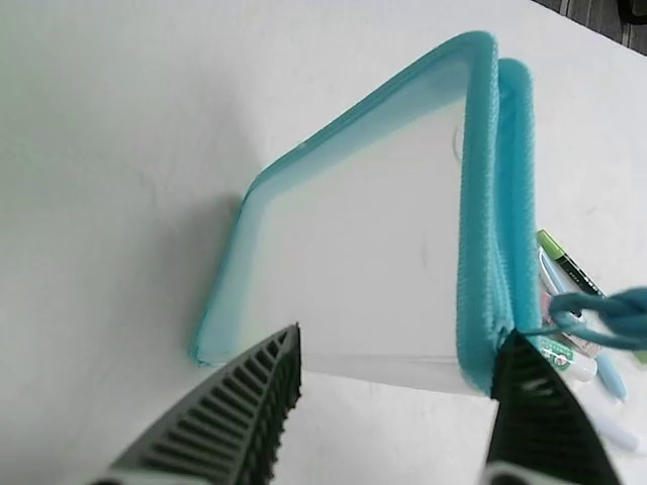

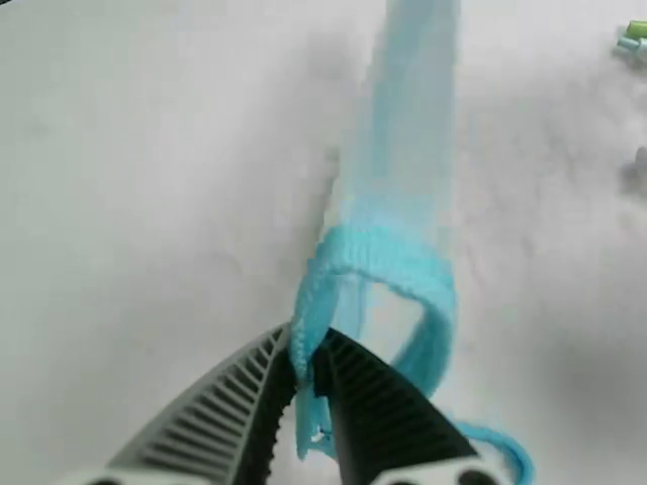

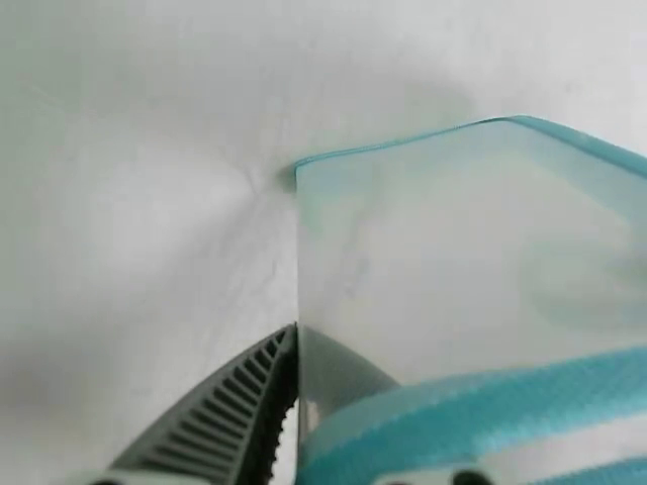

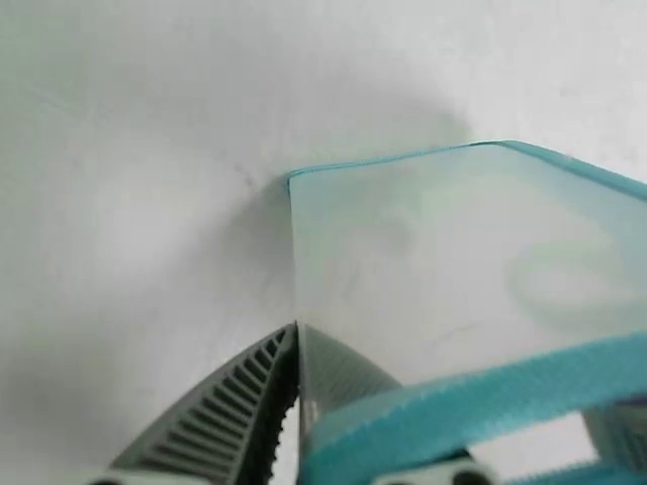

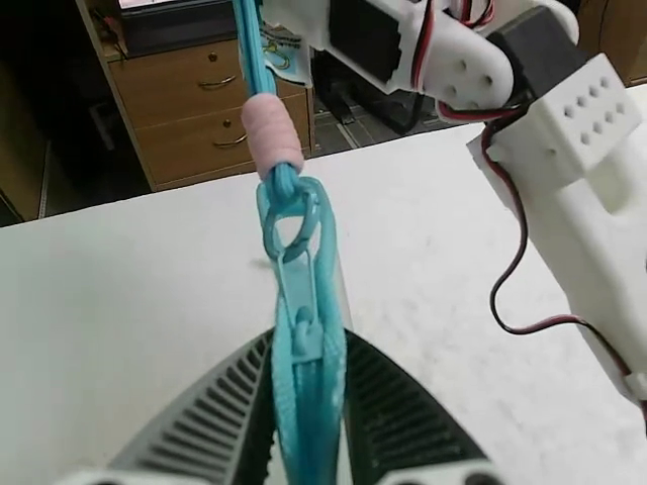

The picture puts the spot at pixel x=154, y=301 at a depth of 46.2 cm.
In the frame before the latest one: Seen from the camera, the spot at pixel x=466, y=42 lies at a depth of 28.3 cm.
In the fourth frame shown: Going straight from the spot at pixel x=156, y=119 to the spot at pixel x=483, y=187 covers 19.3 cm.
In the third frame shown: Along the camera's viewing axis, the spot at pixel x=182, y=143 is 26.6 cm out.
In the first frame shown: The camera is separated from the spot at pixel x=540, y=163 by 38.3 cm.
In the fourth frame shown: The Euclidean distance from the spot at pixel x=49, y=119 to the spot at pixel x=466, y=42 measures 25.5 cm.
